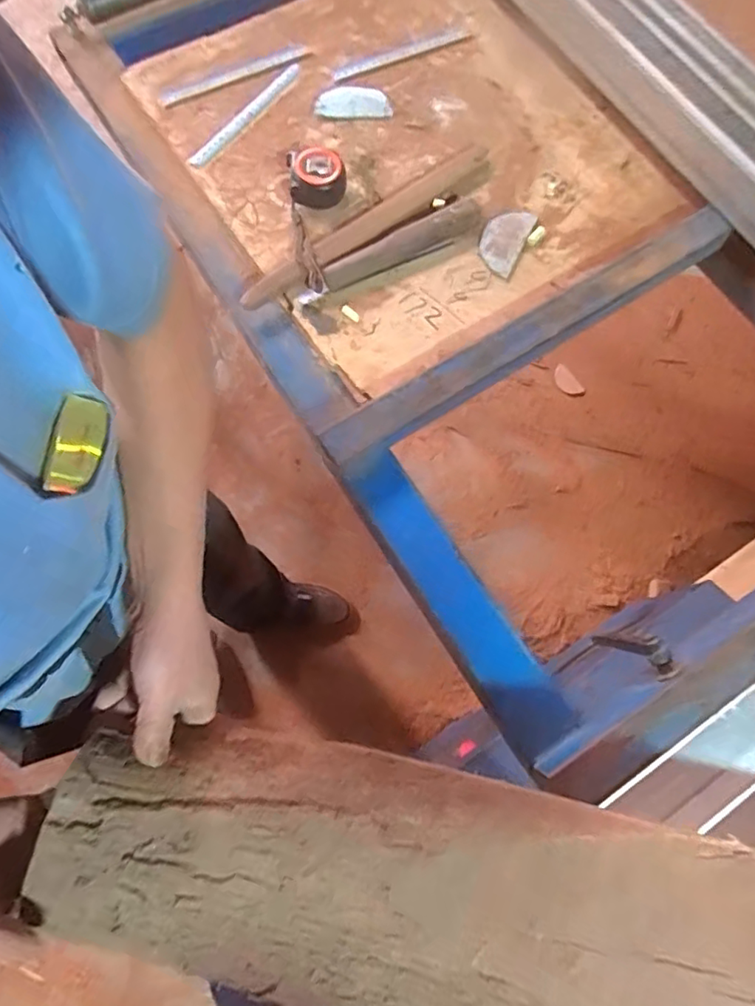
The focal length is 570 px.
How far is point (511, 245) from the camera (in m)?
0.640
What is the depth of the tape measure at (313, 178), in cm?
64.4
